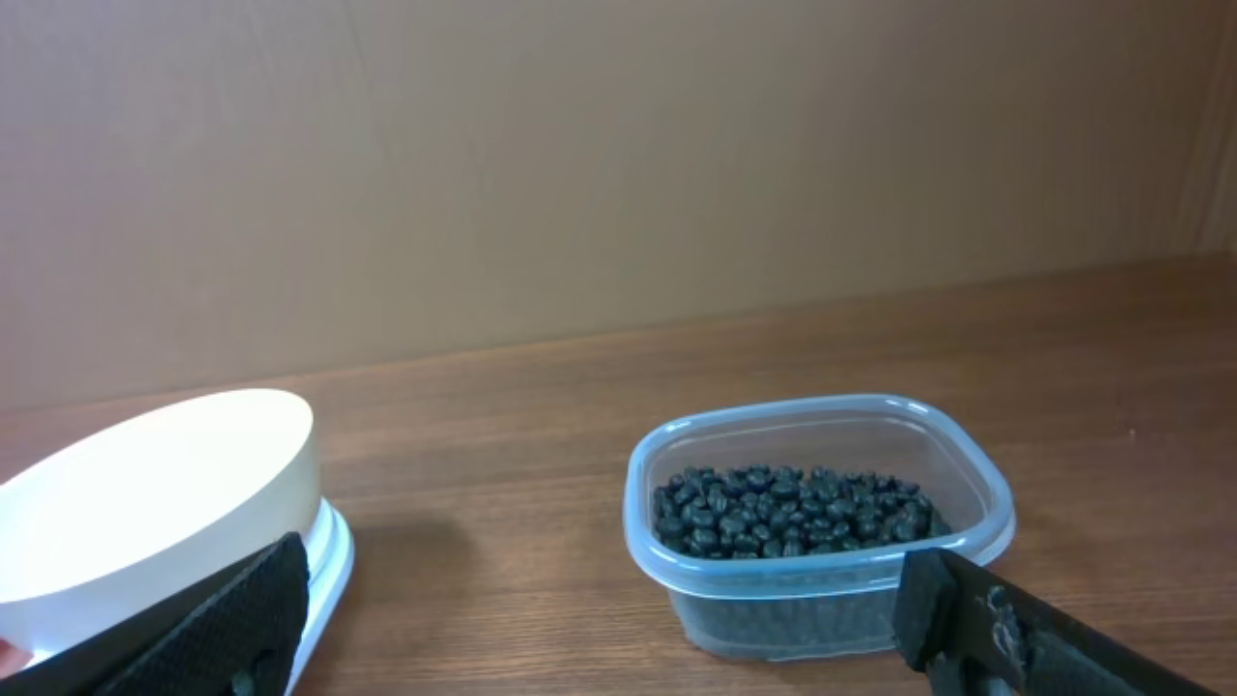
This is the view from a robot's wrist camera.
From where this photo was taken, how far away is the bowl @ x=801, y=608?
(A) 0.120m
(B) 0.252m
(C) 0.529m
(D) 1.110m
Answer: B
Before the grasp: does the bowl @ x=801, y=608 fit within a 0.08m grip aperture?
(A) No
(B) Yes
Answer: A
